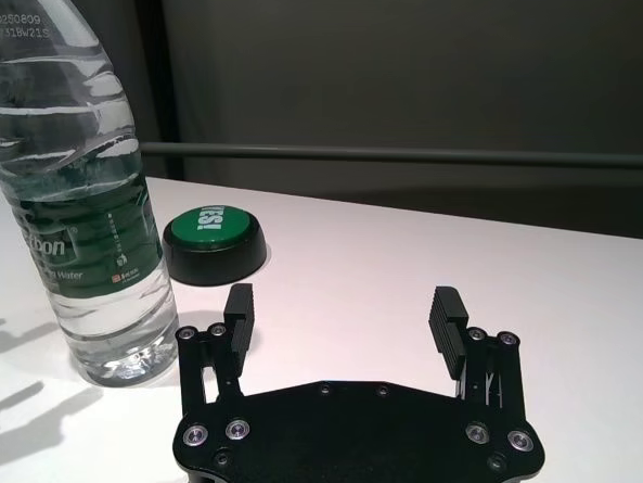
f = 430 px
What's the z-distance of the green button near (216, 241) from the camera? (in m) about 0.326 m
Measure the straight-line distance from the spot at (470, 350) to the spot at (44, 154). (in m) about 0.173 m
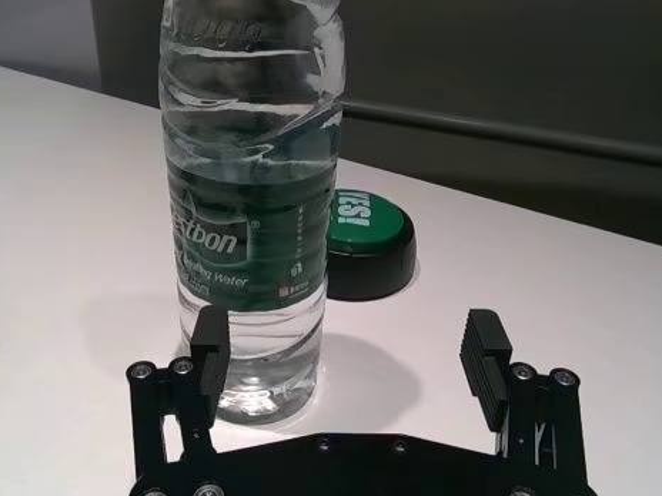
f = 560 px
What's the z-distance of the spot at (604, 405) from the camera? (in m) about 0.287 m
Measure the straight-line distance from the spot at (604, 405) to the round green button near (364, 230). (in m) about 0.155 m
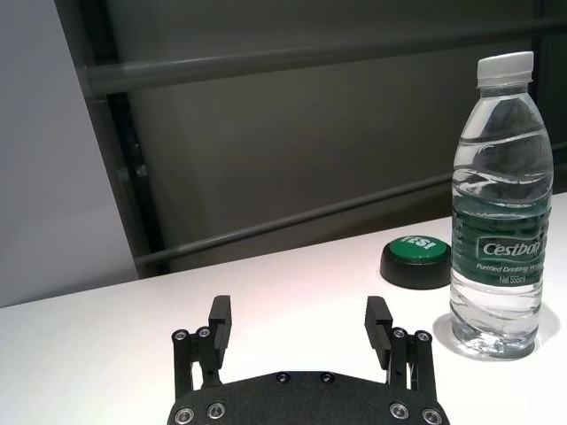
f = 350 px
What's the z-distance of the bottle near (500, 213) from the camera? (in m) about 0.245 m
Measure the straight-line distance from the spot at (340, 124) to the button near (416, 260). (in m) about 0.669 m
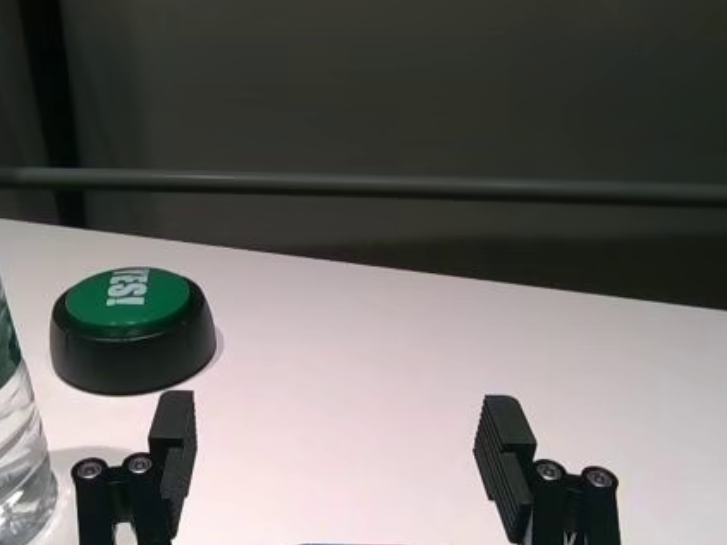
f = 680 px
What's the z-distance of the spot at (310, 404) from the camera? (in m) about 0.332 m
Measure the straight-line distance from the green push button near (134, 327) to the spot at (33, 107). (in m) about 0.787 m
